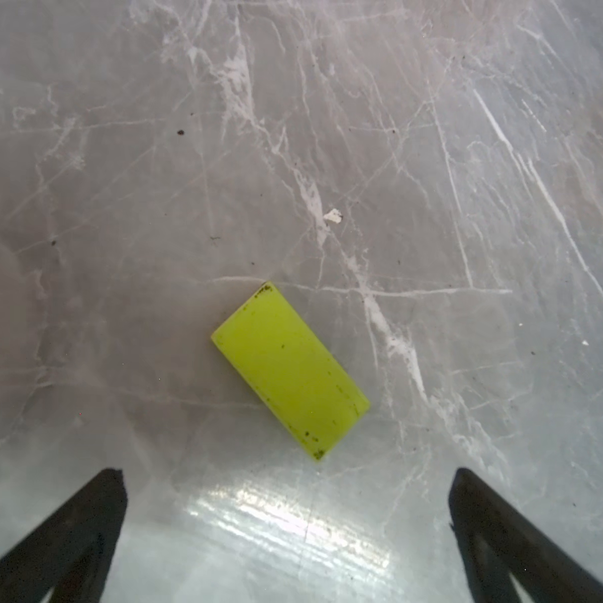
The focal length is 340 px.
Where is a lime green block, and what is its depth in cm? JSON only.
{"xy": [264, 337], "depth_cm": 12.6}
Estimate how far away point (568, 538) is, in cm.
15.8
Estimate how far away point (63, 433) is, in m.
0.128
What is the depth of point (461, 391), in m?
0.153
